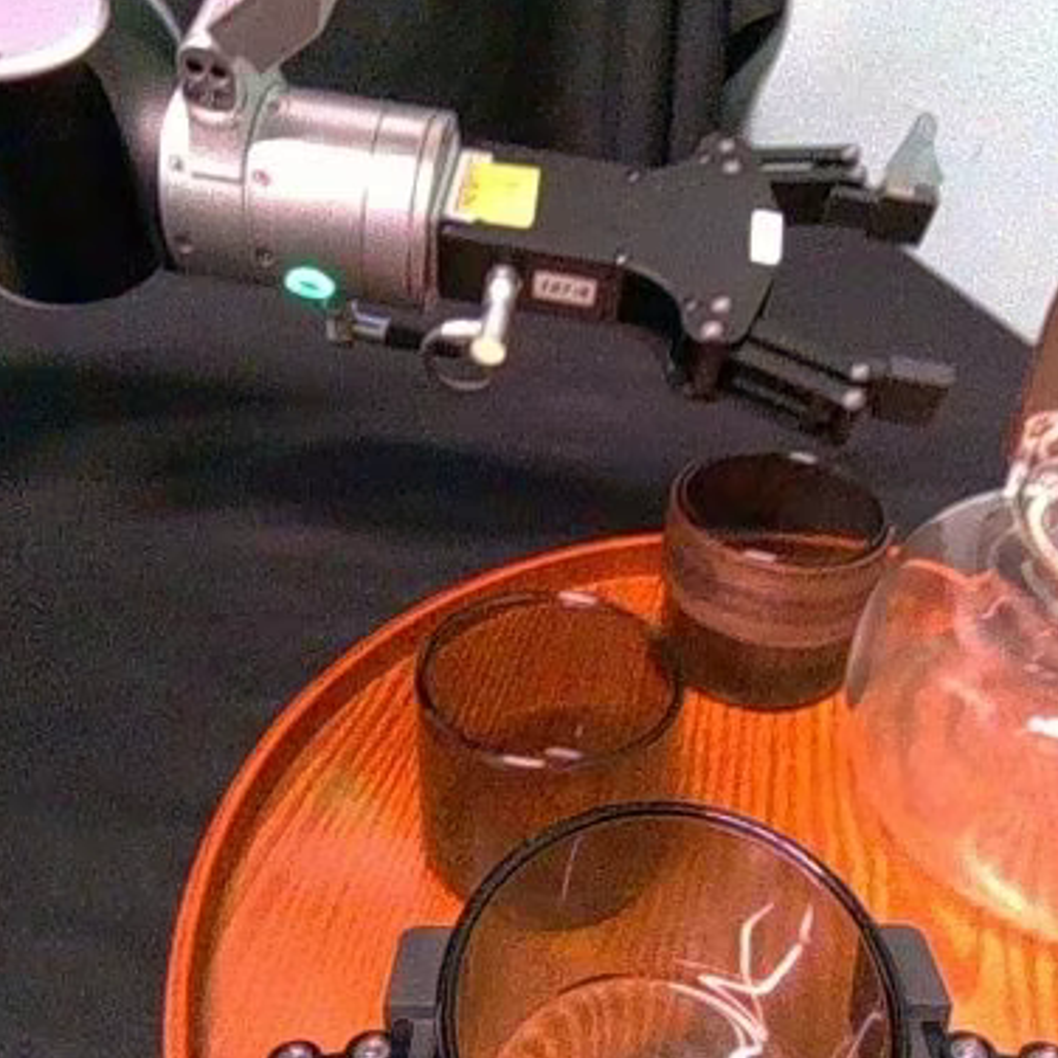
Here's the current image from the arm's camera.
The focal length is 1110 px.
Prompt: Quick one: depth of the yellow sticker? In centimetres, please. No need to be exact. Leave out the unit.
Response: 32

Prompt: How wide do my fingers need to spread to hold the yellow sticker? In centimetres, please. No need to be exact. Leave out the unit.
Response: 2

